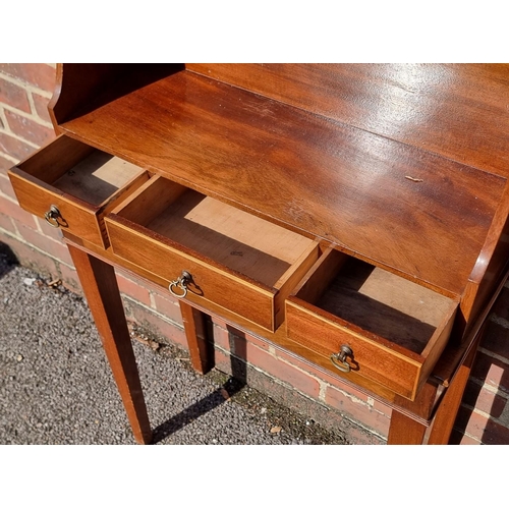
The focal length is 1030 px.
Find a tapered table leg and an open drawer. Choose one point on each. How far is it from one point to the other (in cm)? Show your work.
Tapered table leg: pixel (113, 335), depth ≈ 198.9 cm
Open drawer: pixel (211, 249), depth ≈ 160.0 cm
Offset across the image ≈ 26.3 cm
Depth offset = 198.9 − 160.0 = 38.9 cm
Distance = √(offset across the image² + depth offset²) = √(26.3² + 38.9²) = 47.0 cm
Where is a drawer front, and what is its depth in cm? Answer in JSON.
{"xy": [196, 268], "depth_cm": 150.8}
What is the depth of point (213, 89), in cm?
176.1
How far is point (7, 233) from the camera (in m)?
2.83
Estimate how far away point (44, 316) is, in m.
2.67
